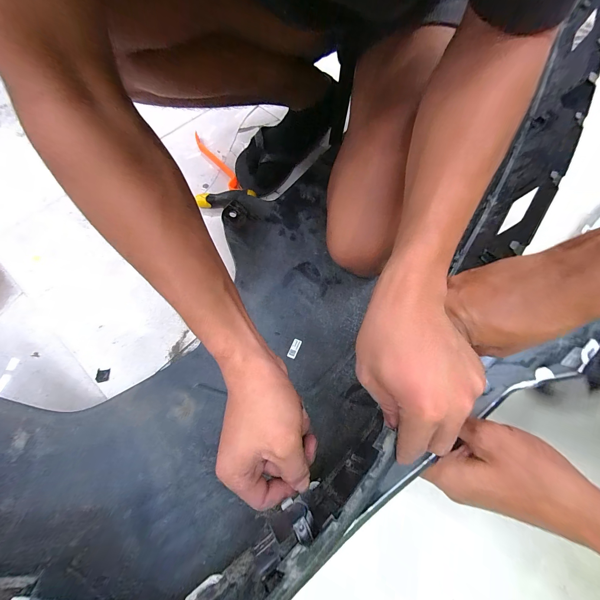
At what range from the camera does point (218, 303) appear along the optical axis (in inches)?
8.47

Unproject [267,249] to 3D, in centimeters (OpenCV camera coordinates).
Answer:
(-5.6, -8.6, 45.2)

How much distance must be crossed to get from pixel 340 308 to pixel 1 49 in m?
0.403

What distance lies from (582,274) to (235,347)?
246 mm

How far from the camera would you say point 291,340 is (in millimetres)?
407

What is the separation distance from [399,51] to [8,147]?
0.793 meters

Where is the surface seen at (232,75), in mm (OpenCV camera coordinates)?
(-88, -290, 339)

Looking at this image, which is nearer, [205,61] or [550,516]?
[550,516]

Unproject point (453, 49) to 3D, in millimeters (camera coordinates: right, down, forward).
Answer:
(137, -223, 234)

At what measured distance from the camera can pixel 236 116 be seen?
642 millimetres

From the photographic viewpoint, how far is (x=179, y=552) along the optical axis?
251 millimetres

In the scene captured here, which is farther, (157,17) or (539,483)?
(157,17)

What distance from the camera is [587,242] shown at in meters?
0.178

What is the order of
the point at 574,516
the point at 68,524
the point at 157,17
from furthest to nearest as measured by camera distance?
the point at 68,524
the point at 157,17
the point at 574,516

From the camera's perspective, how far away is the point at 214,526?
0.261 metres

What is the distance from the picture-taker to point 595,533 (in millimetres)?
164

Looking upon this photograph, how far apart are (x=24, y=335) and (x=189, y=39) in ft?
1.526

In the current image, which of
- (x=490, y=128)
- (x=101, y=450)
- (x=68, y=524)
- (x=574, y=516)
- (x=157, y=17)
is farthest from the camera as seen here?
(x=101, y=450)

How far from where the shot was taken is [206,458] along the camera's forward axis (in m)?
0.323

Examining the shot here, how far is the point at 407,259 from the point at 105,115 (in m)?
0.245

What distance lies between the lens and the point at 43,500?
279 mm

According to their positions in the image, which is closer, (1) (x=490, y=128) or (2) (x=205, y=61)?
(1) (x=490, y=128)

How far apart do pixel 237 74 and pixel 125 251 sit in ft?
0.969
